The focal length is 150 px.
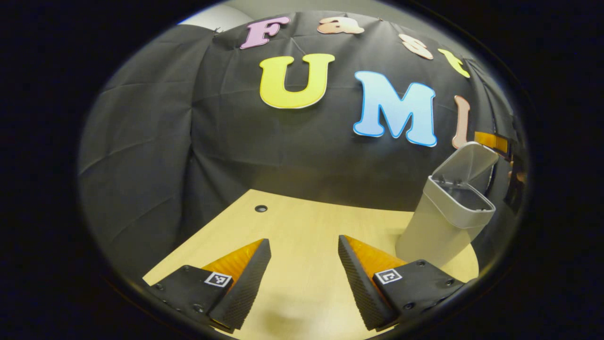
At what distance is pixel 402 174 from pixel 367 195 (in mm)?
190

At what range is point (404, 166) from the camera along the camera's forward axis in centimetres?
54.0

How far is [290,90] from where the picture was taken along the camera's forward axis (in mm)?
560

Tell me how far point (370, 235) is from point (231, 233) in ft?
1.795

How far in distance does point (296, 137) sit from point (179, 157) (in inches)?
28.70

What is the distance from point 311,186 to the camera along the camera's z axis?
0.658 meters

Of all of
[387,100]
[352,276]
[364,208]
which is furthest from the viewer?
[364,208]

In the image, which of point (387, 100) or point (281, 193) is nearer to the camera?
point (387, 100)

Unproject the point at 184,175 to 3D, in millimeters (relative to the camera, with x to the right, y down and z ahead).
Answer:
(-746, 15, 749)

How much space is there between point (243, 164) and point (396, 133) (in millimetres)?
708

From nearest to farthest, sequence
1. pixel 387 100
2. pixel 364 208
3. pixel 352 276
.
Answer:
pixel 352 276 → pixel 387 100 → pixel 364 208

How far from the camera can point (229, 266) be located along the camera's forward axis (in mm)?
80

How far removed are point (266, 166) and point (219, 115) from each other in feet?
1.349

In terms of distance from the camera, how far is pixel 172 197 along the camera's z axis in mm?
662

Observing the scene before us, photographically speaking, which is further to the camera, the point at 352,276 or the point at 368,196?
the point at 368,196

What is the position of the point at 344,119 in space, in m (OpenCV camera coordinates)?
(0.172, -0.246, 0.554)

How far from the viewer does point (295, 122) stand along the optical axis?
0.597m

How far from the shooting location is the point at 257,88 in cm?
58.2

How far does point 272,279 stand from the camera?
0.329m

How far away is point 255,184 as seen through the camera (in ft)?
2.350

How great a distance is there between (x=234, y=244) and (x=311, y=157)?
49.1cm

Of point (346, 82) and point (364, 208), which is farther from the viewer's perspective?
point (364, 208)

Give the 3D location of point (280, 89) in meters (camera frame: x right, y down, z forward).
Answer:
(-0.091, -0.414, 0.556)
